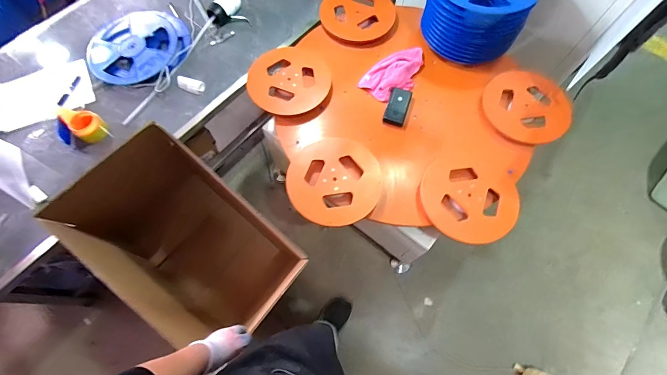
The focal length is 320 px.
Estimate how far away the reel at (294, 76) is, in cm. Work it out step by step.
Edge pixels: (246, 82), (331, 82)
Real size: about 28.7 cm
Size in pixels = 331 - 246 = 85 px
Distance from the camera = focal length * real size / size in pixels = 320 * 28.7 / 85 = 108.0 cm
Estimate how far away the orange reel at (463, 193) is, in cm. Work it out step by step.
Edge pixels: (419, 199), (520, 199)
Real size: about 29.1 cm
Size in pixels = 520 - 419 = 101 px
Distance from the camera = focal length * real size / size in pixels = 320 * 29.1 / 101 = 92.2 cm
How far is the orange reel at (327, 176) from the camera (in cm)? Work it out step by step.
Edge pixels: (285, 182), (382, 182)
Real size: about 28.7 cm
Size in pixels = 382 - 285 = 97 px
Distance from the camera = focal length * real size / size in pixels = 320 * 28.7 / 97 = 94.7 cm
